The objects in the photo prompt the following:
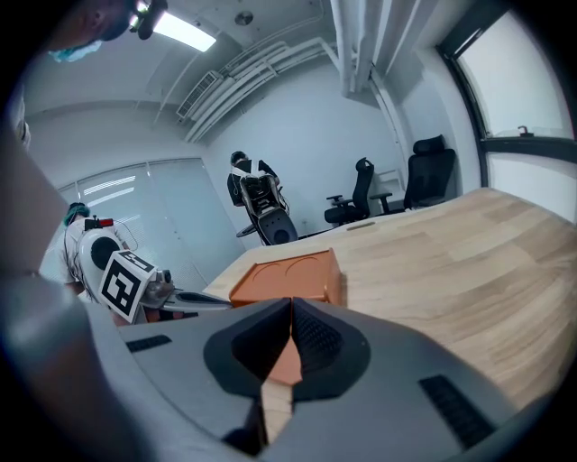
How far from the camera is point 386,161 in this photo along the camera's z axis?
1562mm

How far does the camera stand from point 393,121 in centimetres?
104.9

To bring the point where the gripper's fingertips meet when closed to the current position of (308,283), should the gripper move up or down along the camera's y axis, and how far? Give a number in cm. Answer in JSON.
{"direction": "down", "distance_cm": 5.0}

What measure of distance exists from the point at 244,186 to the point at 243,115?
6.084 feet

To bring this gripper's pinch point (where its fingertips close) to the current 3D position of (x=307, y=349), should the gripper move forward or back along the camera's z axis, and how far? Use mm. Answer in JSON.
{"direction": "back", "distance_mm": 27}

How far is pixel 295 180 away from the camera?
211.4 cm

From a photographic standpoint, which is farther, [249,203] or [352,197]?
[352,197]

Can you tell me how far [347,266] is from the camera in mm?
347

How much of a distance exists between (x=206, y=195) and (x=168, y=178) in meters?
0.744

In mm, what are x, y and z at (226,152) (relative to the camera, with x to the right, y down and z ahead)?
(-1227, -1500, 2258)

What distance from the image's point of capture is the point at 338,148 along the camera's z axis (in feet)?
5.684

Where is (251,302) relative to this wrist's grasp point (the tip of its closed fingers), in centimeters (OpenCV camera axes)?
(-7.9, 10.3, 16.3)

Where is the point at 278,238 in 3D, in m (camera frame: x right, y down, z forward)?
(-0.132, 0.084, 1.395)

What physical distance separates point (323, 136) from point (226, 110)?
166.1 cm

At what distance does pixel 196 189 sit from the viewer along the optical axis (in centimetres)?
210.0

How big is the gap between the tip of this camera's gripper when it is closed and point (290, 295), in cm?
15.1

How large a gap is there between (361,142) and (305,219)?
1477 millimetres

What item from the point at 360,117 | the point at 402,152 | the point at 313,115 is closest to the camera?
the point at 402,152

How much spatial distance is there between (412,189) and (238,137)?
8.846 ft

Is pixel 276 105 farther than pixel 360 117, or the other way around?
pixel 276 105

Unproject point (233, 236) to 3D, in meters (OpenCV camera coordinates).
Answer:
(-1.161, 0.127, 2.609)

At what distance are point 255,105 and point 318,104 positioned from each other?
3.545 ft

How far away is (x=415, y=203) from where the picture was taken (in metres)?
0.999

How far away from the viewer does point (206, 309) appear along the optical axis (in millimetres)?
149

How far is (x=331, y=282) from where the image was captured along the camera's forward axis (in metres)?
0.232

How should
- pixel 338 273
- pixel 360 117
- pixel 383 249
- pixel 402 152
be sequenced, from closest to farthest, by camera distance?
1. pixel 338 273
2. pixel 383 249
3. pixel 402 152
4. pixel 360 117

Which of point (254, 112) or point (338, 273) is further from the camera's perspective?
point (254, 112)
